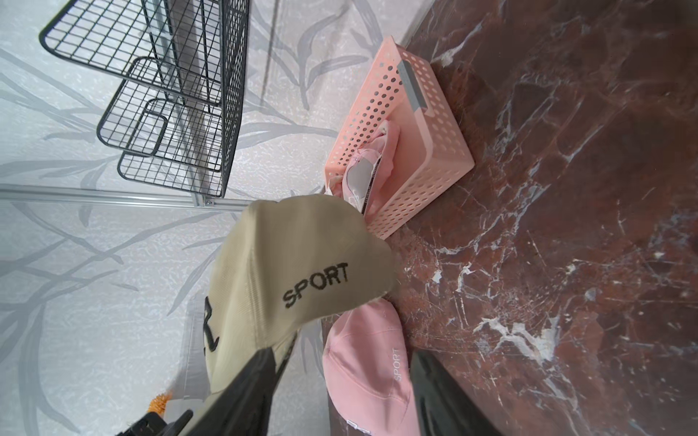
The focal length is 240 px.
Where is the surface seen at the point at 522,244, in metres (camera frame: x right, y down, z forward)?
(0.187, 0.024, 0.252)

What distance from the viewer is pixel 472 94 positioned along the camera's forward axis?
31.3 cm

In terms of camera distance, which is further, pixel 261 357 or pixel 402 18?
pixel 402 18

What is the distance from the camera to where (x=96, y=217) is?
73.9cm

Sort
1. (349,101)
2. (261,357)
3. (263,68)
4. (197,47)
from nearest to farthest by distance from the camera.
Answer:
(261,357), (197,47), (263,68), (349,101)

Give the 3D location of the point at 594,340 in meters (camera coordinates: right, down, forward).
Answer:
(0.208, 0.092, 0.200)

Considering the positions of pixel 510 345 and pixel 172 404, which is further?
pixel 172 404

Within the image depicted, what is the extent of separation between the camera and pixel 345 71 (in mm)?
504

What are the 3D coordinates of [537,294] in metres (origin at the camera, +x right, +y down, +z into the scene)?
(0.192, 0.068, 0.238)

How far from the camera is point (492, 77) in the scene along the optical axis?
28.8cm

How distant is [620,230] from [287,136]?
2.020ft

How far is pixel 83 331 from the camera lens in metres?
0.64

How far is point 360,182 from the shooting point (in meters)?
0.44

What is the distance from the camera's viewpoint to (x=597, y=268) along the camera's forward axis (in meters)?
0.20

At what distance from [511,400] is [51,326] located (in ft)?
3.23

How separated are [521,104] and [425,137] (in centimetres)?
10.3

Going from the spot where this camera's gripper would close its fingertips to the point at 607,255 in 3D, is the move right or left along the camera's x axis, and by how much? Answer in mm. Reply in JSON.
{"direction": "right", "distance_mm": 211}

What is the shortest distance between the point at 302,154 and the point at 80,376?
30.07 inches

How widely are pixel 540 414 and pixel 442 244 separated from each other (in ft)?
0.61

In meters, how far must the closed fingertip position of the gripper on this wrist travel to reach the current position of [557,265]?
0.24

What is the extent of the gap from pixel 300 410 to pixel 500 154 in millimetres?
833

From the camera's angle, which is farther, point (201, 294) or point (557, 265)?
point (201, 294)

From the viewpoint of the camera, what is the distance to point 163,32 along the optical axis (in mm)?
368

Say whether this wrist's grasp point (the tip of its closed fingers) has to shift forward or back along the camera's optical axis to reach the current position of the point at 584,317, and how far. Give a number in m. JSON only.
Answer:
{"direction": "forward", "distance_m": 0.111}

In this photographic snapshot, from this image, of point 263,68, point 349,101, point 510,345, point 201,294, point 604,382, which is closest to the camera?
point 604,382

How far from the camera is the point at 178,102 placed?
0.47m

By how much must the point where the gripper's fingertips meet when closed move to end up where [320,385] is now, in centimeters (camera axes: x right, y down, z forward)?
(-6.7, 45.1, 69.9)
